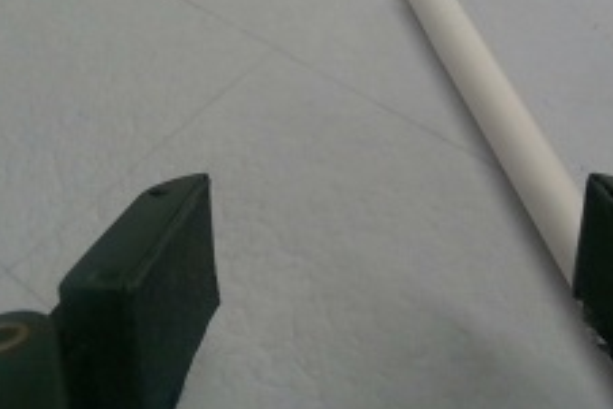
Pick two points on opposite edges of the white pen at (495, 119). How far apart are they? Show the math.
True size: about 1.2 cm
Edge pixels: (481, 128), (521, 105)
Apparent size = sqrt((521 - 481)^2 + (128 - 105)^2) = 46 px
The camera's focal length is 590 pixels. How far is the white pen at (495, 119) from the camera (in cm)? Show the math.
Depth = focal length * true size / apparent size = 590 * 1.2 / 46 = 15.4 cm
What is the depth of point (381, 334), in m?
0.125
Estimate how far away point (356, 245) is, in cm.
13.7
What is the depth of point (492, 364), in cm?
12.2
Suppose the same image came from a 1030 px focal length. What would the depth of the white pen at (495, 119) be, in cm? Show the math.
Depth = focal length * true size / apparent size = 1030 * 1.2 / 46 = 26.9 cm
